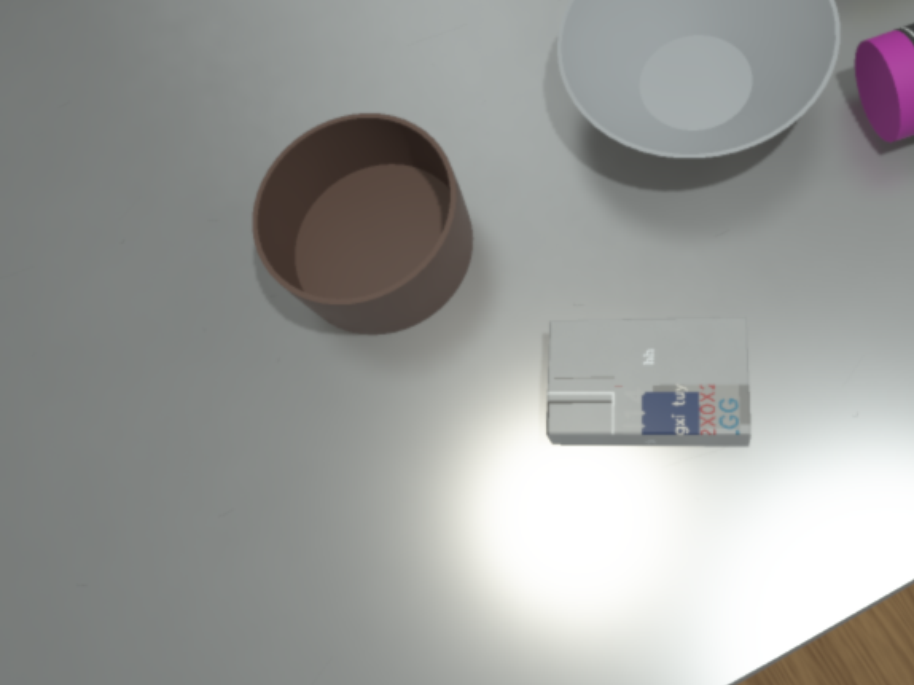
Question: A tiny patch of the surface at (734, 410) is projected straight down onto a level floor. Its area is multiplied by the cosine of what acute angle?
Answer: 0 degrees

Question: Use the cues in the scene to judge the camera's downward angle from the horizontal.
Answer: 67 degrees

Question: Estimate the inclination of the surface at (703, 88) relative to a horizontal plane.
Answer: 0 degrees

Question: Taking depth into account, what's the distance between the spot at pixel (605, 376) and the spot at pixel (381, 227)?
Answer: 15.8 centimetres

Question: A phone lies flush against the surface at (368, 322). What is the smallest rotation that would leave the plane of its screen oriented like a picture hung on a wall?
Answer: 3 degrees

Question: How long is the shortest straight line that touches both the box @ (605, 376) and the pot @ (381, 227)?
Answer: 5.9 centimetres

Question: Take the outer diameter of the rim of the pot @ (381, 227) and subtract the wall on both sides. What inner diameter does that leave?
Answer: 10.2 centimetres

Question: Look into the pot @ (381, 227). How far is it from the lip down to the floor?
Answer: 4.6 centimetres

